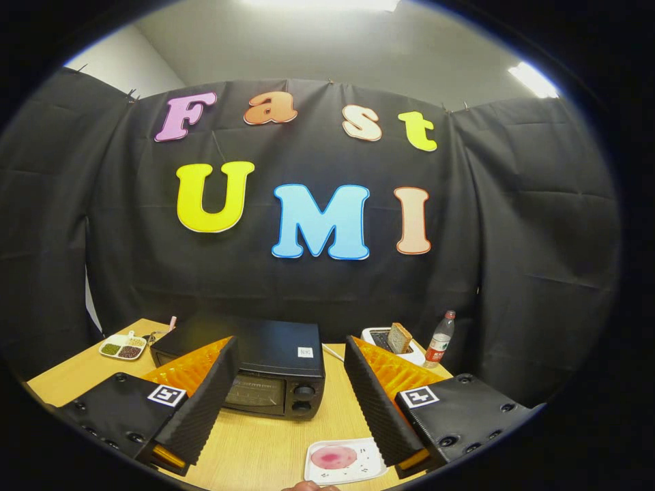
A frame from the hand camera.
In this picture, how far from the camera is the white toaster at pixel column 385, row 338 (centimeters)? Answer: 51 centimeters
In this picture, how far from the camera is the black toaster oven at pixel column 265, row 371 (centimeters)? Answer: 29 centimeters
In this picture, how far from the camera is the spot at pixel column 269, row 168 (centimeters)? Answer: 79 centimeters
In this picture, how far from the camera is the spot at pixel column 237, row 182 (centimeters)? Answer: 77 centimeters
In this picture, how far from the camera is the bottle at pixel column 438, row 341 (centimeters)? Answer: 54 centimeters
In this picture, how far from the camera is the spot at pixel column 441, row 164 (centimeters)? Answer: 90 centimeters
